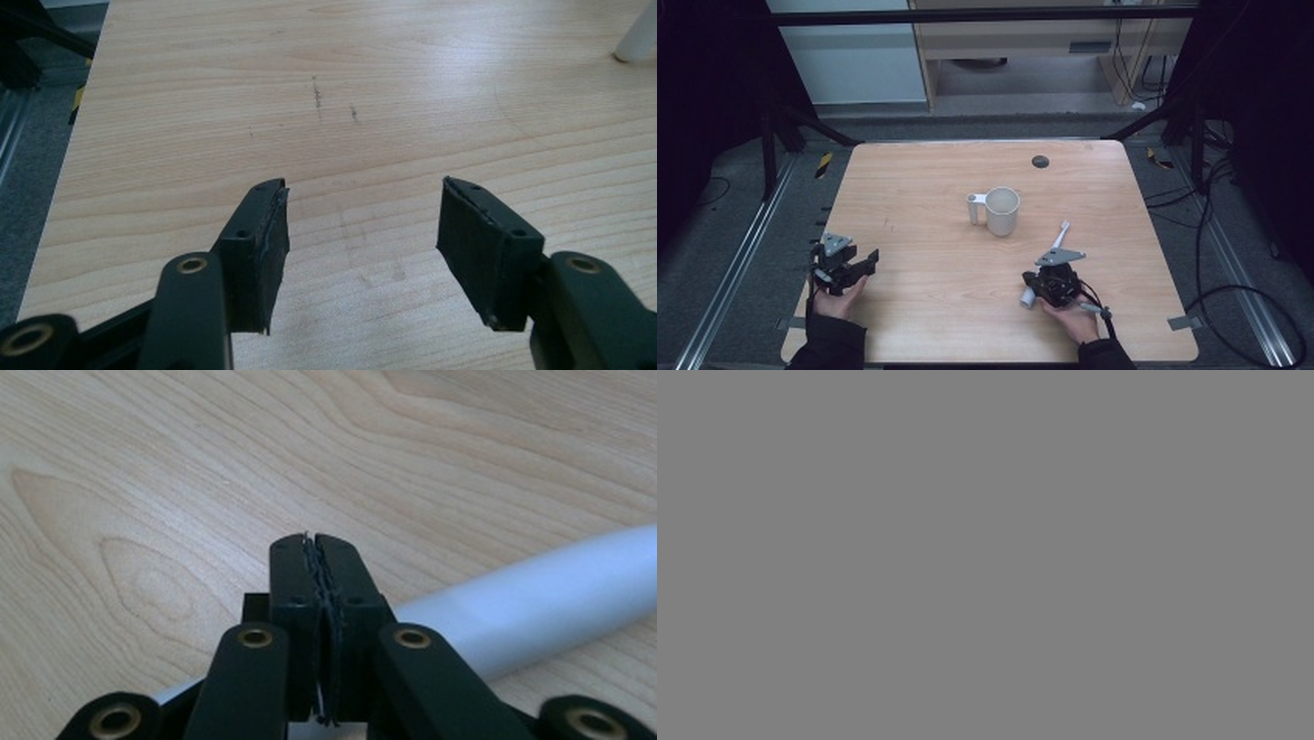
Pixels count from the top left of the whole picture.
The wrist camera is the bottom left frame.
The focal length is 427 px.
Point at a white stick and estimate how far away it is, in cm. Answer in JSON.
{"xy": [544, 595], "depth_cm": 11.1}
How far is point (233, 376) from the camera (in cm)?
18.3
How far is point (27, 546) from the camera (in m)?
0.15
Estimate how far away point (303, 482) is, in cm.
15.3
